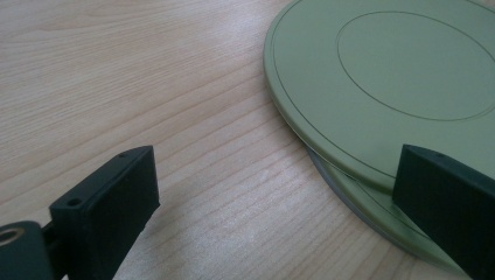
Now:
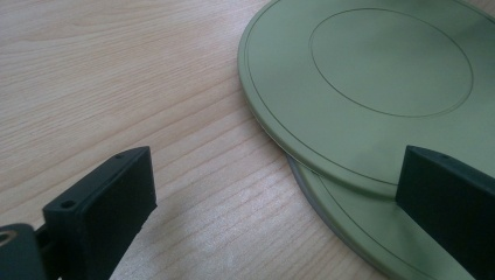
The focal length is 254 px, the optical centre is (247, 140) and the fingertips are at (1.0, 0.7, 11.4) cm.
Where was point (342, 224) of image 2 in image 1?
[362, 201]
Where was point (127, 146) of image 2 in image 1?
[146, 129]
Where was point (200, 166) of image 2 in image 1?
[218, 148]
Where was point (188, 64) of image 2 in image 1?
[203, 53]
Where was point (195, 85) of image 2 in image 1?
[211, 72]
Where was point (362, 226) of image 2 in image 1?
[381, 204]
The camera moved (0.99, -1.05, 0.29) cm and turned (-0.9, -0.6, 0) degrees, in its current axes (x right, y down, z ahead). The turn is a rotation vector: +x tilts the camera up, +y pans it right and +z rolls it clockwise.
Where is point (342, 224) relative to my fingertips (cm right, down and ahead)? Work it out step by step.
Match in image 1: (362, 201)
Lens distortion: small
Without the rotation = (362, 201) rotated by (0.9, 0.6, 0) degrees = (365, 197)
Disparity in y = 197 - 224 = -27 px
Pixels from centre = 197 - 140 = 57 px
Depth = (focal length × move down - pixels from centre × move ahead) / disparity = (254 × (-1.05) - 57 × 0.29) / (-27) = (-266.7 - 16.53) / (-27) = -283.23 / (-27) = 10.5 cm
Right of the camera = (x - centre x) × depth / focal length = (342 - 247) × 10.5 / 254 = 3.9 cm
Down from the camera = (y - centre y) × depth / focal length = (224 - 140) × 10.5 / 254 = 3.5 cm
Offset = (right, down, depth) - fingertips = (3.9, 3.5, 10.5) - (1.0, 0.7, 11.4) = (2.9, 2.8, -0.9) cm
Would closing now pinch that exact spot? no
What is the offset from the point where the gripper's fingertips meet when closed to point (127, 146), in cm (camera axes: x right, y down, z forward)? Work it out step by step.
Match in image 1: (146, 129)
Lens distortion: small
Without the rotation = (146, 129) rotated by (0.9, 0.6, 0) degrees = (149, 125)
Disparity in x = 149 - 127 = 22 px
Pixels from centre = 149 - 247 = -98 px
Depth = (focal length × move right - pixels from centre × move ahead) / disparity = (254 × 0.99 - (-98) × 0.29) / 22 = (251.46 - (-28.42)) / 22 = 279.88 / 22 = 12.7 cm
Right of the camera = (x - centre x) × depth / focal length = (127 - 247) × 12.7 / 254 = -6.0 cm
Down from the camera = (y - centre y) × depth / focal length = (146 - 140) × 12.7 / 254 = 0.3 cm
Offset = (right, down, depth) - fingertips = (-6.0, 0.3, 12.7) - (1.0, 0.7, 11.4) = (-7.0, -0.4, 1.3) cm
Would closing now pinch that exact spot? no
